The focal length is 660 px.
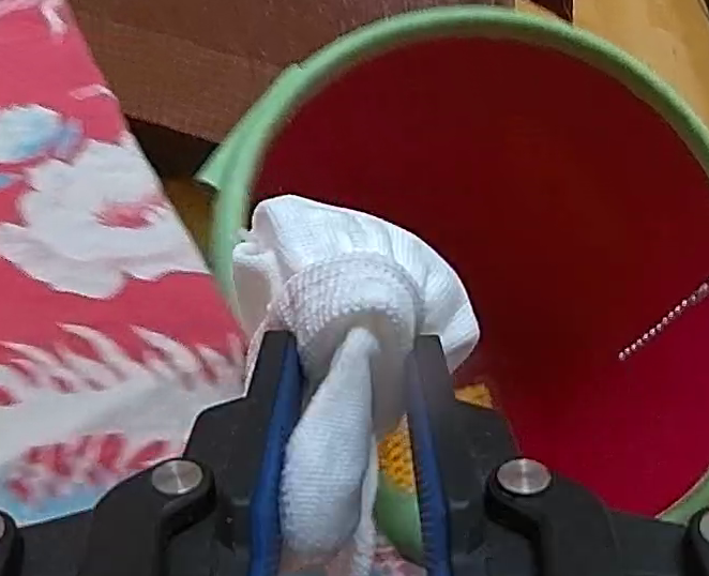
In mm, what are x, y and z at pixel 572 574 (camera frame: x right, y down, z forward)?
(24, 33, 66)

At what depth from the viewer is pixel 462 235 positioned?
0.398m

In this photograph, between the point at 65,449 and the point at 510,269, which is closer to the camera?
the point at 65,449

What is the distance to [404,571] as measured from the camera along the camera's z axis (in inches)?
5.97

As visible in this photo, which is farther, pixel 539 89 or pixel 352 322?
pixel 539 89

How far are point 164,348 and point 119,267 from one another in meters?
0.026

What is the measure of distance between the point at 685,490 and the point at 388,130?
0.699 ft

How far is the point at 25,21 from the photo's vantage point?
0.659 ft

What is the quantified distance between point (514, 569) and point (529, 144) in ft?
0.957

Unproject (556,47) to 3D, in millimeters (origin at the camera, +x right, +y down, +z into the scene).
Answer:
(97, -113, 290)

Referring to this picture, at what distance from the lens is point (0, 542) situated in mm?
69

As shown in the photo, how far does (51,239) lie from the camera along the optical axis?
0.551ft

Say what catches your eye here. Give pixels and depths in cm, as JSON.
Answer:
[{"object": "bin", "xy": [482, 33], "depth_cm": 28.5}]

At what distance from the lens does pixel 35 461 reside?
0.141 metres

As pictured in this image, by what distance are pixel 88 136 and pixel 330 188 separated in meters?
0.146

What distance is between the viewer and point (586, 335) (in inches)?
15.25

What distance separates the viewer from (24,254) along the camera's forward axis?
164mm

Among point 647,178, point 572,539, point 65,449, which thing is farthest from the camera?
point 647,178
